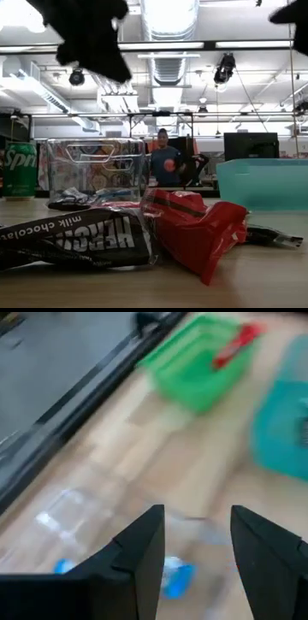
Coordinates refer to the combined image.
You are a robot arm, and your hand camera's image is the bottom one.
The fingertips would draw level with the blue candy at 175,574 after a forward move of 12 cm.
